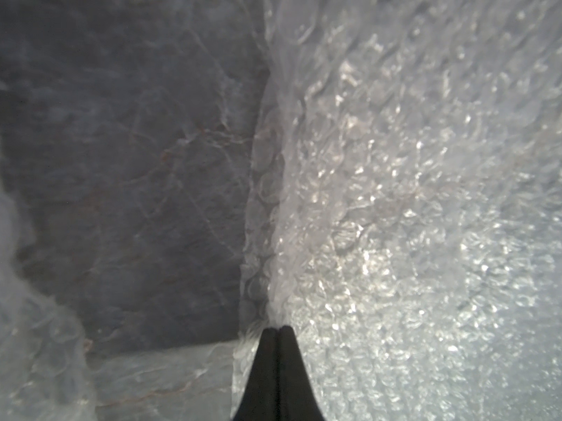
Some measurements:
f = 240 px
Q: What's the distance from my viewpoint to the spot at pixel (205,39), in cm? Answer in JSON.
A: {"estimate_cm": 6.0}
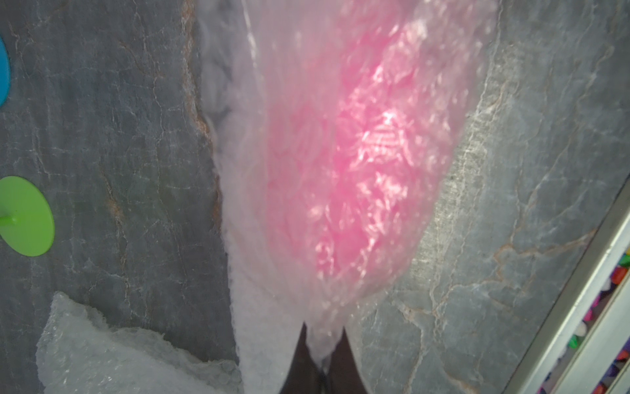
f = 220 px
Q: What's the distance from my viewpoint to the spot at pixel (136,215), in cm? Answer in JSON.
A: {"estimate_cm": 19.0}
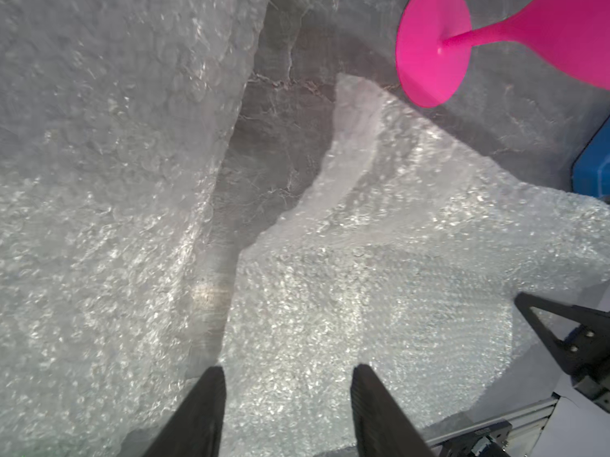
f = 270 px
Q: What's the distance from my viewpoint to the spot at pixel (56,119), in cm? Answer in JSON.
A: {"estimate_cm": 11.0}
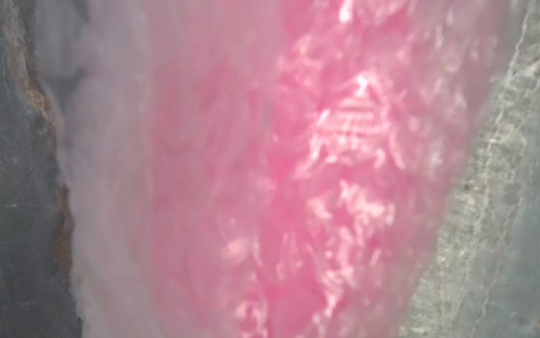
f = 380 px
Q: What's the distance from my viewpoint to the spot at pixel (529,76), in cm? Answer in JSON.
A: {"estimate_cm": 14.6}
